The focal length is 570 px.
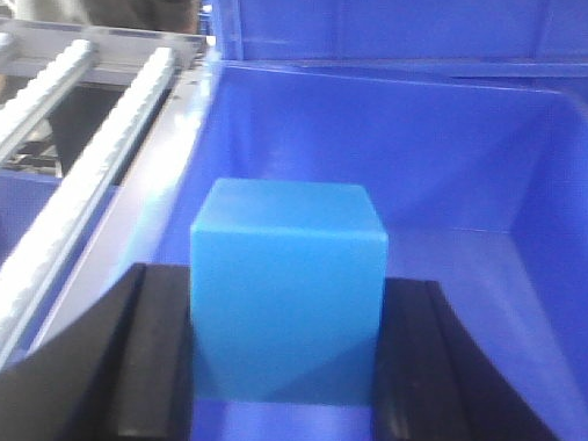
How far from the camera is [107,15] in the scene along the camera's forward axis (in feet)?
3.446

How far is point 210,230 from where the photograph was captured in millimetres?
97

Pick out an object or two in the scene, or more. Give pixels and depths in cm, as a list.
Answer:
- roller tracks (88, 170): 69.6 cm
- blue block (288, 291): 10.2 cm

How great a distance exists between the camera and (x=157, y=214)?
1.114ft

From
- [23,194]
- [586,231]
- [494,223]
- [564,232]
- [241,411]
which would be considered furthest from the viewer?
[23,194]

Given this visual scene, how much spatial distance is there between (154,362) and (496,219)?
587mm

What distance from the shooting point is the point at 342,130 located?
575mm

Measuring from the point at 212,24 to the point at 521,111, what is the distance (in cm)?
31.0

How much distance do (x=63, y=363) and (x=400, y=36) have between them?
1.730 ft

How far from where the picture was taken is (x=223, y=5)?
0.537 metres

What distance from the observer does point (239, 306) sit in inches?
4.04

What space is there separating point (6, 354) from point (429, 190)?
1.413 feet

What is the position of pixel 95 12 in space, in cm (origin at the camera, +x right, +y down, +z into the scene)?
(-37.1, -39.0, 104.6)

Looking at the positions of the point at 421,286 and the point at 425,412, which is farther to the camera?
the point at 421,286

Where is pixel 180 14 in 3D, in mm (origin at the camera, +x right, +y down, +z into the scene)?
(-211, -383, 1041)

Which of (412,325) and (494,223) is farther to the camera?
(494,223)

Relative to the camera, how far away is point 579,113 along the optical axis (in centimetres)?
51.4

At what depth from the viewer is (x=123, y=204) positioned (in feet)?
1.552
